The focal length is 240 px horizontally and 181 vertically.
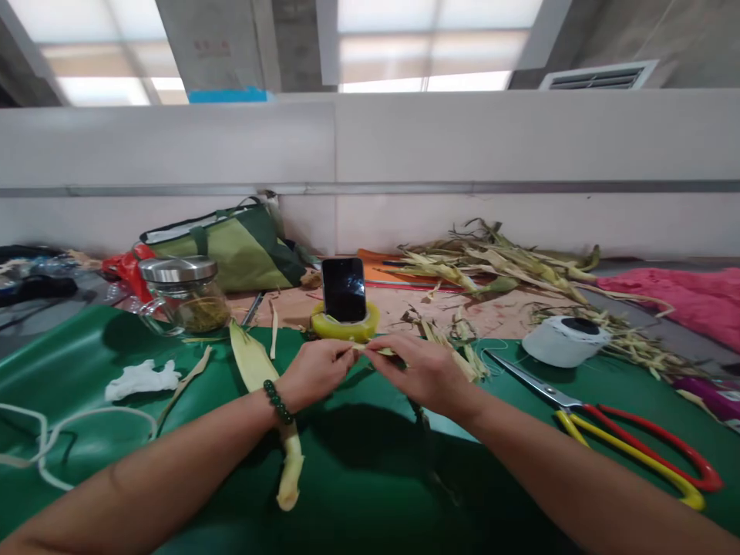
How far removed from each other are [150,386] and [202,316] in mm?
151

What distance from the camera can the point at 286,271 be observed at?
0.544 metres

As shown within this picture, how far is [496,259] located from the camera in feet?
2.166

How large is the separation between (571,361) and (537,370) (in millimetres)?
48

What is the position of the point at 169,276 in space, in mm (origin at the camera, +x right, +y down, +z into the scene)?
(-305, -2, 319)

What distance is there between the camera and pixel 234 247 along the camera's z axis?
0.436 meters

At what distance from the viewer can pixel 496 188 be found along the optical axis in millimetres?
629

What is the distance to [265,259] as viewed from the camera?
0.486 meters

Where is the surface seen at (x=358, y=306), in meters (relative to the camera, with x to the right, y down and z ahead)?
(-0.022, 0.068, 0.431)

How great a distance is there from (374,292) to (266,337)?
272 mm

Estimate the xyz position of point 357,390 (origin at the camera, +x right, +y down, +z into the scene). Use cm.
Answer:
(-1.9, 20.9, 33.2)

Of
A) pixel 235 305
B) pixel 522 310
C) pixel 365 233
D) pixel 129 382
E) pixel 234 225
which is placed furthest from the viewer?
pixel 365 233

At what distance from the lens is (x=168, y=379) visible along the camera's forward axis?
29.6 cm

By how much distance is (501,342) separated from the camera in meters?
0.459

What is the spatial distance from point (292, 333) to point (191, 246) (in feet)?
0.915

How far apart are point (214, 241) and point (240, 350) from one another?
26.8 cm

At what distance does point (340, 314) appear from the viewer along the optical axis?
0.424 metres

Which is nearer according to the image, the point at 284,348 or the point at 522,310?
the point at 284,348

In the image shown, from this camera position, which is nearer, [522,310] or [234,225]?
[234,225]

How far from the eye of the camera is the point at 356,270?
42.3cm

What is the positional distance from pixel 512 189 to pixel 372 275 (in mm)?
422

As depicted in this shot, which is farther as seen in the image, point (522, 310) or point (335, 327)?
point (522, 310)

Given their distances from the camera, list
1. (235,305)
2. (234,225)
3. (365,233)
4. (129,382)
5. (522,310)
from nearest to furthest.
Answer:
1. (129,382)
2. (234,225)
3. (235,305)
4. (522,310)
5. (365,233)
